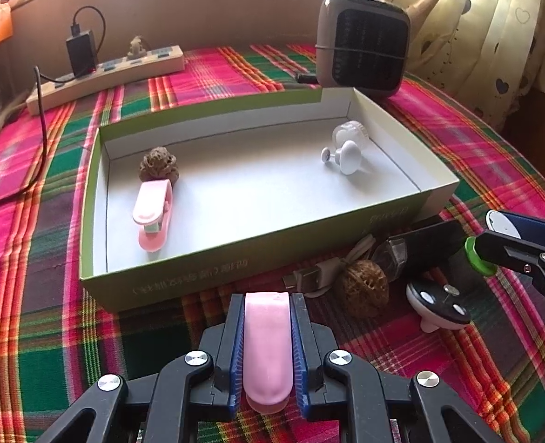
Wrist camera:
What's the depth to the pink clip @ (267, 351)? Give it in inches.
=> Approx. 4 inches
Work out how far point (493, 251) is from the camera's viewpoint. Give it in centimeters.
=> Approx. 13 centimeters
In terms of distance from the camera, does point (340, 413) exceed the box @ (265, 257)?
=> No
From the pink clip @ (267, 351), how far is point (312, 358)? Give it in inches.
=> Approx. 1 inch
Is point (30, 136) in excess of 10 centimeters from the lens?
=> Yes
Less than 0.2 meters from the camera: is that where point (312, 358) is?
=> Yes
